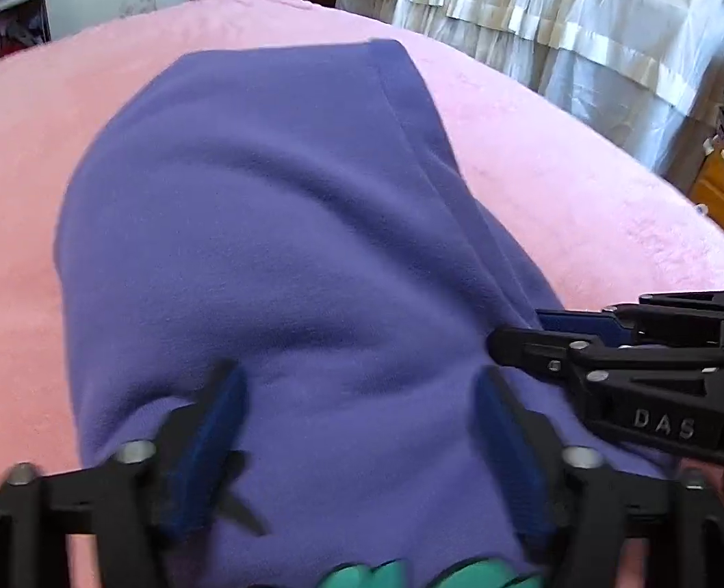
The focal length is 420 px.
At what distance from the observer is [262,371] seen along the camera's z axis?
121 millimetres

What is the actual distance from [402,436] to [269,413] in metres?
0.04

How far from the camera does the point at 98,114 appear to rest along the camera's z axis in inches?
15.65

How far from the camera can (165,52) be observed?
0.57m

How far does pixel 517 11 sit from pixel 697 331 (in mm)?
1011

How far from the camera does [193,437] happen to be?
8.6 cm

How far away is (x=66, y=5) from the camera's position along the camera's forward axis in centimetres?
112.4

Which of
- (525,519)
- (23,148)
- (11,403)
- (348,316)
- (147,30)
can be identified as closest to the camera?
(525,519)

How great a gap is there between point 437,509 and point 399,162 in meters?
0.13

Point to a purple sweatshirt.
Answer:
(274, 225)

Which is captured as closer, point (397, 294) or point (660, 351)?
point (660, 351)

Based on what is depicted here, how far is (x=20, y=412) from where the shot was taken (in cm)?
16.2

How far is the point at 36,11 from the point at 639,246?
2.41m

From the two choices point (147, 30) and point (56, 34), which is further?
point (56, 34)

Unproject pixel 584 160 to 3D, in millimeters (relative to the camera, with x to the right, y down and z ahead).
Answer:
(223, -130, 365)

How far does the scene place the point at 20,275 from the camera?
0.737 ft

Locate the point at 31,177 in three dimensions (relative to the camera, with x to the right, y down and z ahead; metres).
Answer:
(-0.324, -0.108, 0.308)

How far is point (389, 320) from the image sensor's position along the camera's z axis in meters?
0.15
